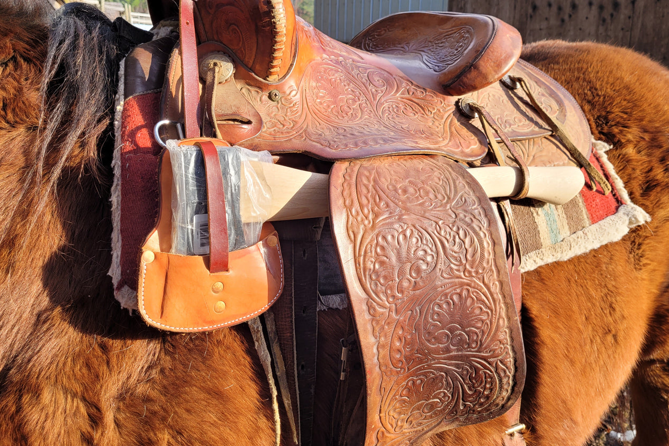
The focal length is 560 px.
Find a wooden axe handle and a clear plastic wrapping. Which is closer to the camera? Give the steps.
Wooden axe handle: pixel (316, 188), depth ≈ 73.2 cm
Clear plastic wrapping: pixel (198, 198), depth ≈ 64.1 cm
Depths: 64.1 < 73.2
Closer: clear plastic wrapping
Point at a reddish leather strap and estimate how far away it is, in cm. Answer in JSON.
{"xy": [190, 33], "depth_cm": 75.2}
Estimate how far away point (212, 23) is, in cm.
79.9
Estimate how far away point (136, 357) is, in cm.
67.9
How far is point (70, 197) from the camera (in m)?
0.70
